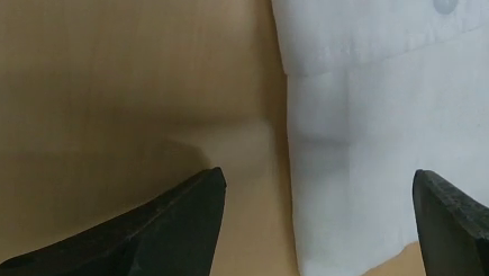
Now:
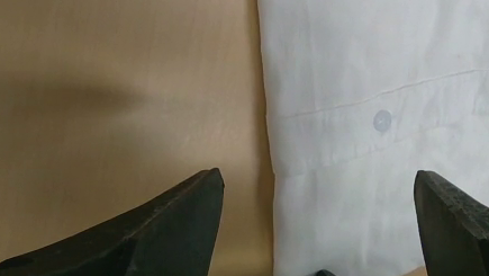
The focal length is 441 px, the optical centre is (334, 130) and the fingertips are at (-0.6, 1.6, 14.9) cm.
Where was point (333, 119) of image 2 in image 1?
out of view
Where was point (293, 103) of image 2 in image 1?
out of view
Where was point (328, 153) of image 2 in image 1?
[366, 42]
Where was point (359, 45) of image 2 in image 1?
out of view
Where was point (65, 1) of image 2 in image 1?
out of view
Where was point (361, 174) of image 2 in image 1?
[414, 77]
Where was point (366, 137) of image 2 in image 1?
[422, 21]
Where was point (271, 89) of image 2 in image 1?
out of view
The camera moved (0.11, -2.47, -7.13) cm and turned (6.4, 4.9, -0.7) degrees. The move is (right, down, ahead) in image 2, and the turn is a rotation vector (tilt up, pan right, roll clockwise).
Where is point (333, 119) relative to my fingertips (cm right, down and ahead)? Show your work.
In image 1: out of view, so can't triangulate
Depth by eye: about 21.8 cm
Right of the camera = (x - centre x) * depth / focal length = (333 - 334) * 21.8 / 441 = 0.0 cm
Down from the camera = (y - centre y) * depth / focal length = (119 - 130) * 21.8 / 441 = -0.5 cm
From the fingertips = (right, down, depth) - fingertips = (0.0, -0.5, 21.8) - (-0.6, 1.6, 14.9) = (0.6, -2.1, 6.9) cm
Between the fingers? no
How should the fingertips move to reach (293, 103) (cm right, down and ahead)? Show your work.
In image 1: out of view, so can't triangulate
Depth by eye: about 20.2 cm
Right of the camera = (x - centre x) * depth / focal length = (293 - 334) * 20.2 / 441 = -1.9 cm
Down from the camera = (y - centre y) * depth / focal length = (103 - 130) * 20.2 / 441 = -1.2 cm
From the fingertips = (right, down, depth) - fingertips = (-1.9, -1.2, 20.2) - (-0.6, 1.6, 14.9) = (-1.3, -2.8, 5.3) cm
Between the fingers? no
